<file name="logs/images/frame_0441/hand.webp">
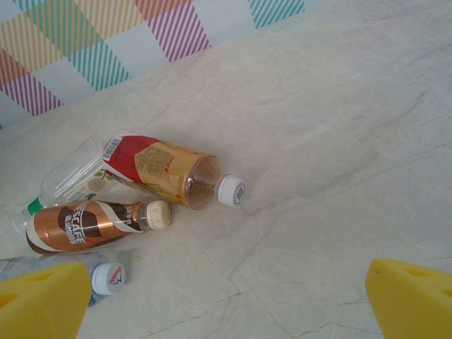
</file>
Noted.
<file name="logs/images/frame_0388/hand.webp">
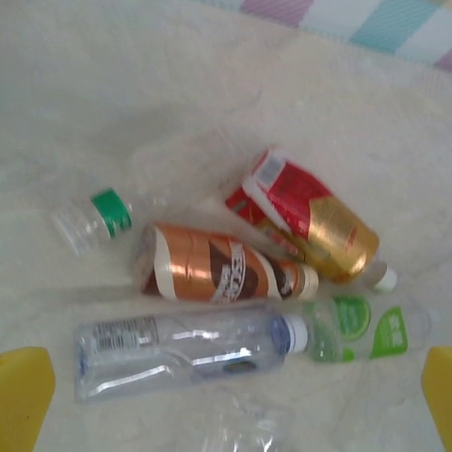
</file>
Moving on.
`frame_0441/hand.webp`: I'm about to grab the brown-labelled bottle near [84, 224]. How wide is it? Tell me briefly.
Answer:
It measures about 51mm.
